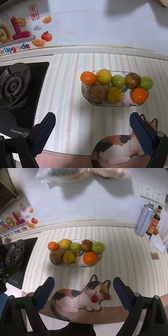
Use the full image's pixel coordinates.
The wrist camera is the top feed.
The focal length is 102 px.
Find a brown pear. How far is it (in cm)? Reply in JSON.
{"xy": [97, 93], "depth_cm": 33.6}
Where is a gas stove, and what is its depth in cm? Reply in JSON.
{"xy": [11, 86], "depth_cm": 39.3}
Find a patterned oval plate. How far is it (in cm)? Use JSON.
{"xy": [124, 104], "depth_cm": 36.2}
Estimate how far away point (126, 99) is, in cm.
38.5
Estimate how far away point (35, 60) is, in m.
0.502
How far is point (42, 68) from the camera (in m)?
0.471
